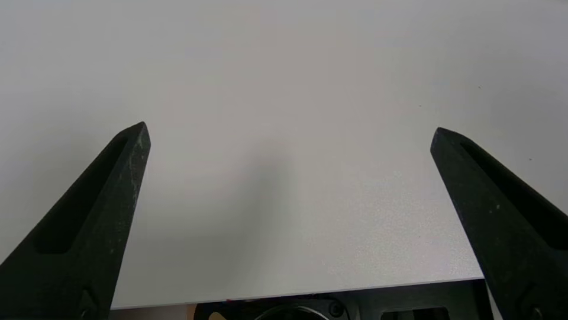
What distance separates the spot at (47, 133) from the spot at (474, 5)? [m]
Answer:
0.293 m
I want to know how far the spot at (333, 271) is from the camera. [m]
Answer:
0.217 m
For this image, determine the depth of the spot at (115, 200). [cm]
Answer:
9.0 cm
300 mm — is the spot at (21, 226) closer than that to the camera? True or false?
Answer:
true
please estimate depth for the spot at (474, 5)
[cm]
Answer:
25.8 cm
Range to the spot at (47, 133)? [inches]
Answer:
9.2 in
